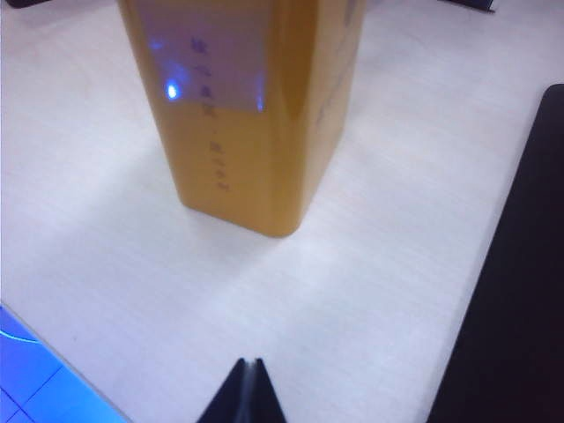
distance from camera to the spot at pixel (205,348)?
It's 14.7 centimeters away.
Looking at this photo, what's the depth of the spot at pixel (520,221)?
Around 18.0 centimeters.
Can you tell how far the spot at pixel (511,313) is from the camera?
I'd estimate 15.4 centimeters.
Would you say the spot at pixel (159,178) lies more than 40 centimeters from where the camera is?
No
